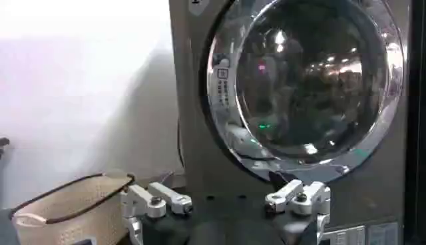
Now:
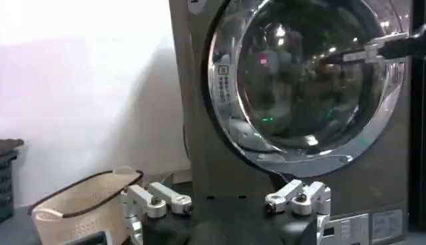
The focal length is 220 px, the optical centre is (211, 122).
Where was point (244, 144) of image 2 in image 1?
[240, 151]
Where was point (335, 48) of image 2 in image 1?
[333, 58]
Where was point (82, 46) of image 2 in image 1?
[77, 45]
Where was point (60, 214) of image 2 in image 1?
[44, 220]
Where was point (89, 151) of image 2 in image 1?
[79, 153]
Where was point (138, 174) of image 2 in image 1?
[129, 178]
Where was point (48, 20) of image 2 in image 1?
[42, 17]
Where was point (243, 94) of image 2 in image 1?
[241, 99]
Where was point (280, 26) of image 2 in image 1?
[280, 33]
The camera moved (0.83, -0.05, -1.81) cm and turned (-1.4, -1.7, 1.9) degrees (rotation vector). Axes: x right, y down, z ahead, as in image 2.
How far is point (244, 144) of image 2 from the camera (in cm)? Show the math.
Match in image 1: (240, 151)
Lens distortion: small
With the camera's turn undone = (240, 151) rotated by (1.4, 1.7, -1.9) degrees = (247, 145)
Parallax in x = 247 - 244 = 3 px, too small to triangulate
Depth by eye: about 53.4 cm
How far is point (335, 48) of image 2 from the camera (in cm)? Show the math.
Match in image 1: (333, 58)
Lens distortion: small
With the camera's turn undone = (333, 58) rotated by (1.4, 1.7, -1.9) degrees = (340, 47)
Parallax in x = 340 - 335 = 5 px, too small to triangulate
Depth by eye: about 58.1 cm
